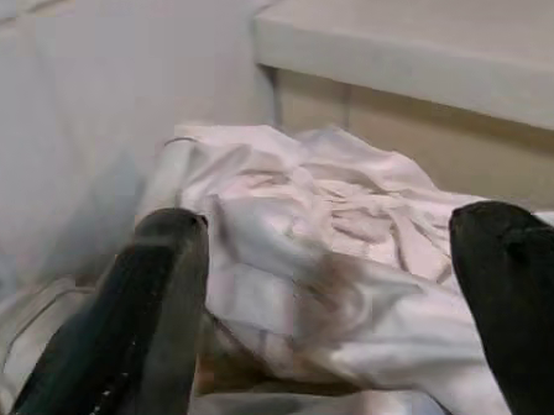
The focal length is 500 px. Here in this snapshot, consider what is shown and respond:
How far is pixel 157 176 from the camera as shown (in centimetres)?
21.9

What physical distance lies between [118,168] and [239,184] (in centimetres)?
9.8

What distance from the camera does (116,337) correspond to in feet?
0.206

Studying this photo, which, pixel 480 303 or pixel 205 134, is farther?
pixel 205 134

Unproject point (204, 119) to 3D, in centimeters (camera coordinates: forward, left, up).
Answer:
(32.6, 4.7, 5.8)

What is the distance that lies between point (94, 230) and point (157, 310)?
0.746 feet

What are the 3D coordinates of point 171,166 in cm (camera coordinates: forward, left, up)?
(21.8, 4.6, 1.8)

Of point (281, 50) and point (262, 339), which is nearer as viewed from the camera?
point (262, 339)

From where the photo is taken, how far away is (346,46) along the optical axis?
11.90 inches

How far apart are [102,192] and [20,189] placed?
0.151 ft

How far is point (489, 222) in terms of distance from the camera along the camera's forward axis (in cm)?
8.6

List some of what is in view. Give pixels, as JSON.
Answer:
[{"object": "white garment", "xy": [330, 234]}]

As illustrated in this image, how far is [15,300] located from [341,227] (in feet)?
0.426

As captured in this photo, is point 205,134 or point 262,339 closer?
point 262,339

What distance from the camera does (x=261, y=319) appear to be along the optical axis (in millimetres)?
172

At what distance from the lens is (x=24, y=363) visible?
0.158m

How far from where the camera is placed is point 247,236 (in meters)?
0.183

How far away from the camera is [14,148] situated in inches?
8.80
